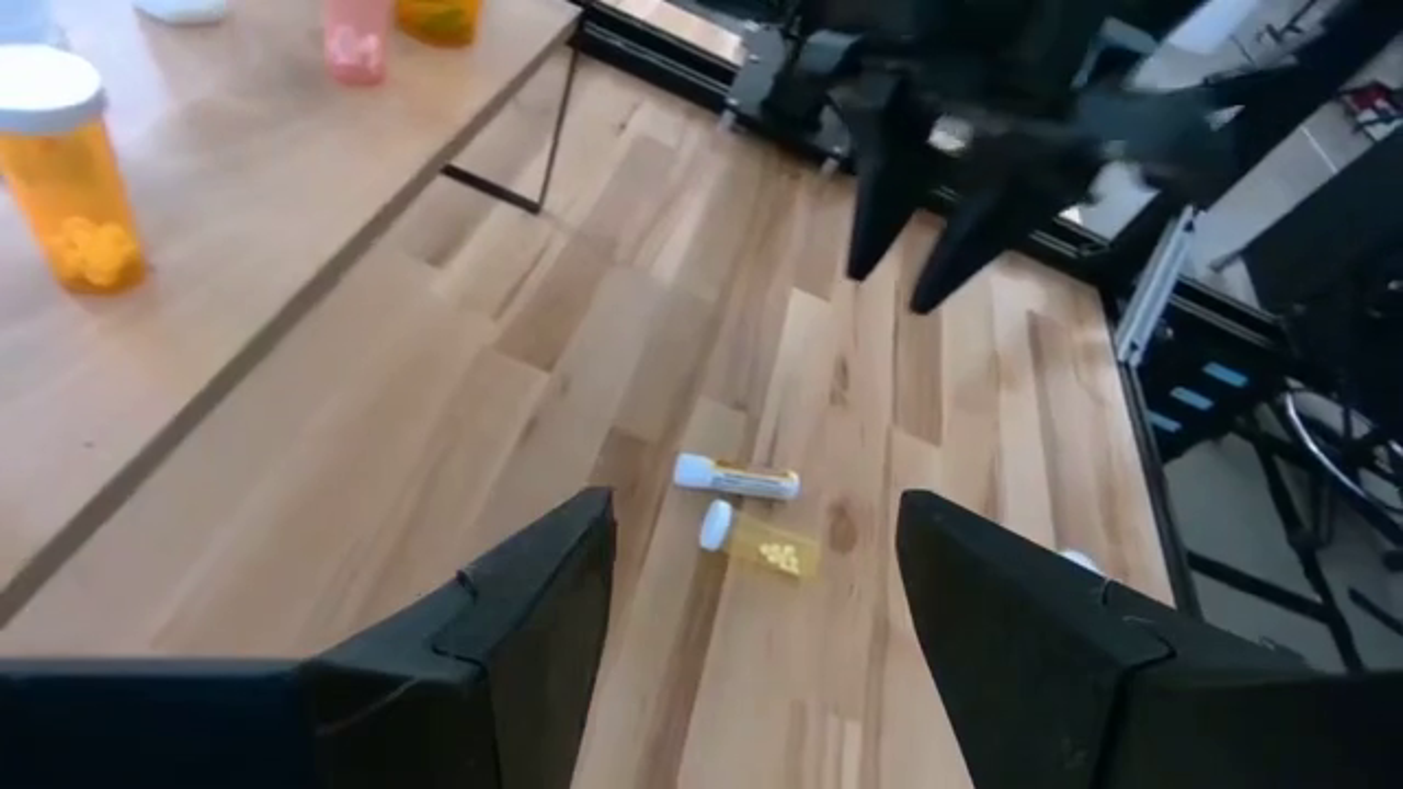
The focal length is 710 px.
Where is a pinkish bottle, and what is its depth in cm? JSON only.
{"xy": [362, 58], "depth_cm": 29.5}
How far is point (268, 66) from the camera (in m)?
0.287
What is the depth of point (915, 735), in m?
0.369
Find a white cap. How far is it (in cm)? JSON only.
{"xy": [51, 79], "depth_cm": 16.9}
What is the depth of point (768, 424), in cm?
46.3
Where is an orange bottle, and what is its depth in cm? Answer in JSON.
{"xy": [60, 172], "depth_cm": 17.6}
